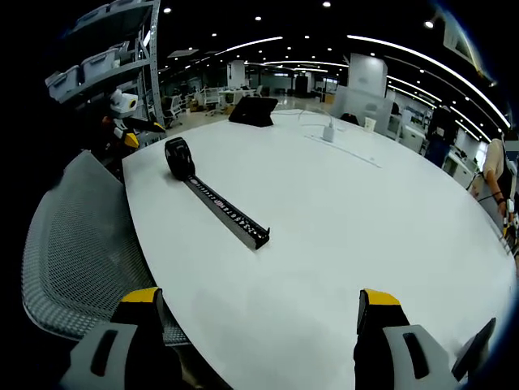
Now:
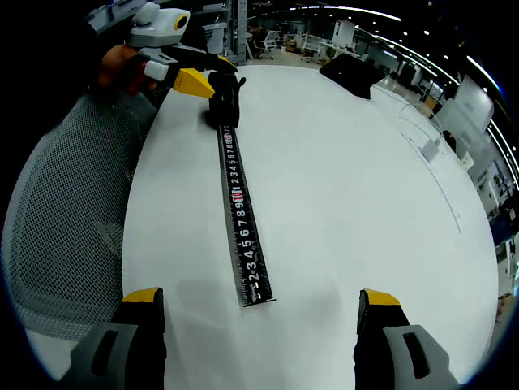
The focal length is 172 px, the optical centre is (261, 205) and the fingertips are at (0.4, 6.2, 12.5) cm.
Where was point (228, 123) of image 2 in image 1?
[189, 173]
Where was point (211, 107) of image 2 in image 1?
[171, 166]
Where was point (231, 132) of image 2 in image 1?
[195, 178]
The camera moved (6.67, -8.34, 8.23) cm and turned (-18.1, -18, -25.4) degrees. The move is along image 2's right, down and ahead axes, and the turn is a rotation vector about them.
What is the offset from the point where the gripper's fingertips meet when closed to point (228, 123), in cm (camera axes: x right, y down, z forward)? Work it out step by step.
In image 1: (189, 173)
Lens distortion: small
With the camera's turn undone = (189, 173) rotated by (18.1, 18, 25.4) degrees = (274, 98)
Shift in x = 274 - 228 = 46 px
Pixels from centre = 274 - 261 = 13 px
Depth = (focal length * move right - pixels from centre * move ahead) / shift = (172 * 6.67 - 13 * 8.23) / 46 = (1147.24 - 106.99) / 46 = 1040.25 / 46 = 22.6 cm
Right of the camera ~ -4.8 cm
Down from the camera ~ -12.0 cm
From the fingertips = (right, down, depth) - fingertips = (-4.8, -12.0, 22.6) - (0.4, 6.2, 12.5) = (-5.2, -18.2, 10.1) cm
Would closing now pinch that exact spot? no
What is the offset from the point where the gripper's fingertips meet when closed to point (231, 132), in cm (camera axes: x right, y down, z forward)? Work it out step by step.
In image 1: (195, 178)
Lens distortion: small
With the camera's turn undone = (195, 178) rotated by (18.1, 18, 25.4) degrees = (278, 106)
Shift in x = 278 - 231 = 47 px
Pixels from centre = 278 - 261 = 17 px
Depth = (focal length * move right - pixels from centre * move ahead) / shift = (172 * 6.67 - 17 * 8.23) / 47 = (1147.24 - 139.91) / 47 = 1007.33 / 47 = 21.4 cm
Right of the camera ~ -4.0 cm
Down from the camera ~ -9.8 cm
From the fingertips = (right, down, depth) - fingertips = (-4.0, -9.8, 21.4) - (0.4, 6.2, 12.5) = (-4.4, -16.0, 8.9) cm
Would closing now pinch that exact spot? no
